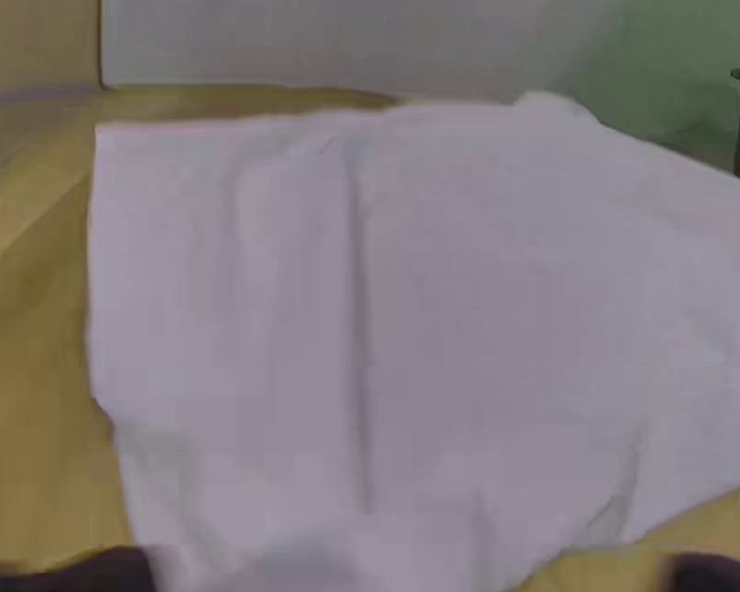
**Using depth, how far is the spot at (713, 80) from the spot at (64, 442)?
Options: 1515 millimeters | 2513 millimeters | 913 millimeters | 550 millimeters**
913 millimeters

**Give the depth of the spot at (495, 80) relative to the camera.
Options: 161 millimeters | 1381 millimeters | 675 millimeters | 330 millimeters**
675 millimeters

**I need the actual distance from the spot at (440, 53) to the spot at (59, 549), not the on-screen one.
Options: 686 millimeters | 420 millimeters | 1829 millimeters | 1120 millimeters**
686 millimeters

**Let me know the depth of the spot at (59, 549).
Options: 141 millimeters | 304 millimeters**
141 millimeters

